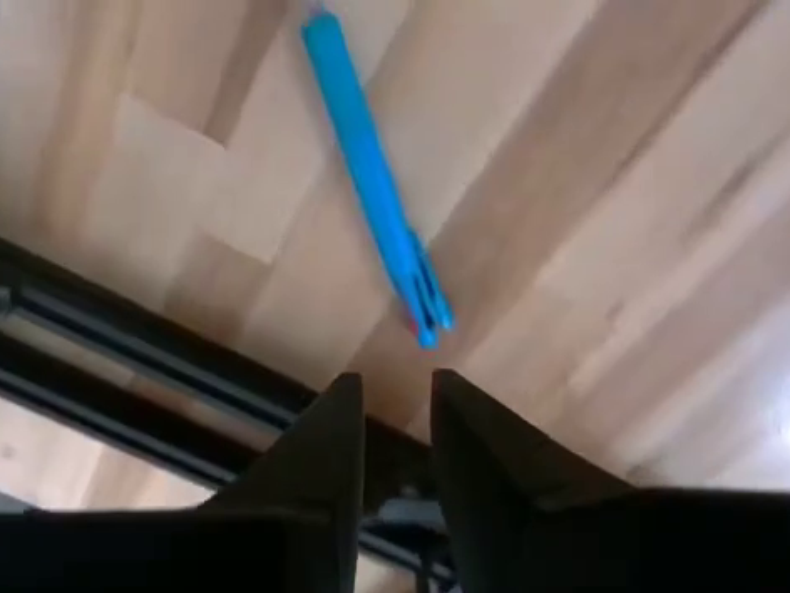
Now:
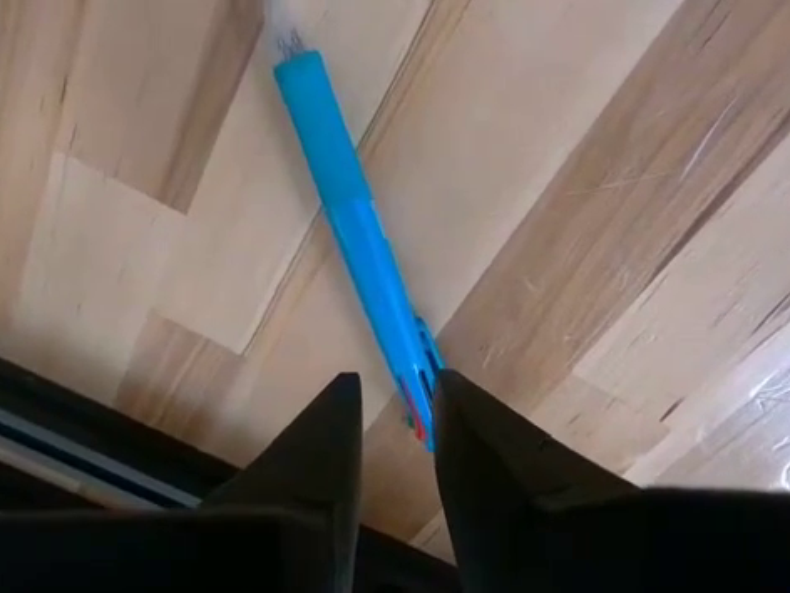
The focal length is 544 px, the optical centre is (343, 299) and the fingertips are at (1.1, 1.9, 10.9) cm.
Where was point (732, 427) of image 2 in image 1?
[665, 327]
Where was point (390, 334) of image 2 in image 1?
[390, 245]
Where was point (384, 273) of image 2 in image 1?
[386, 196]
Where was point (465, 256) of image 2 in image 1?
[450, 180]
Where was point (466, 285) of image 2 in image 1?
[451, 202]
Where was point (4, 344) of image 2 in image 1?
[72, 259]
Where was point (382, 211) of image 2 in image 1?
[384, 144]
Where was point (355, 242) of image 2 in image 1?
[363, 170]
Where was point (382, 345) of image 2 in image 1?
[382, 253]
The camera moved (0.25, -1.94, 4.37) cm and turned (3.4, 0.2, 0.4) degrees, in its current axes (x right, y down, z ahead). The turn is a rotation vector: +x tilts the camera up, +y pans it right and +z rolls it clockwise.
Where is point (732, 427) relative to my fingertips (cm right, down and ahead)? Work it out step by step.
In image 1: (665, 327)
Lens distortion: small
Without the rotation = (665, 327) rotated by (-3.4, -0.2, -0.4) degrees = (664, 357)
Disparity in y = 357 - 427 = -70 px
Pixels from centre = 357 - 299 = 58 px
Depth = (focal length * move down - pixels from centre * move ahead) / disparity = (544 * (-1.94) - 58 * 4.37) / (-70) = (-1055.36 - 253.46) / (-70) = -1308.82 / (-70) = 18.7 cm
Right of the camera ≈ 13.5 cm
Down from the camera ≈ 4.5 cm
From the fingertips = (right, down, depth) - fingertips = (13.5, 4.5, 18.7) - (1.1, 1.9, 10.9) = (12.4, 2.6, 7.8) cm
Between the fingers? no
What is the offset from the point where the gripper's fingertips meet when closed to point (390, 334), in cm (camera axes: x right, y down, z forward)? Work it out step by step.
In image 1: (390, 245)
Lens distortion: small
Without the rotation = (390, 245) rotated by (-3.4, -0.2, -0.4) degrees = (388, 277)
Disparity in y = 277 - 334 = -57 px
Pixels from centre = 277 - 299 = -22 px
Depth = (focal length * move down - pixels from centre * move ahead) / disparity = (544 * (-1.94) - (-22) * 4.37) / (-57) = (-1055.36 - (-96.14)) / (-57) = -959.22 / (-57) = 16.8 cm
Right of the camera = (x - centre x) * depth / focal length = (390 - 343) * 16.8 / 544 = 1.5 cm
Down from the camera = (y - centre y) * depth / focal length = (334 - 299) * 16.8 / 544 = 1.1 cm
From the fingertips = (right, down, depth) - fingertips = (1.5, 1.1, 16.8) - (1.1, 1.9, 10.9) = (0.4, -0.8, 5.9) cm
Between the fingers? no
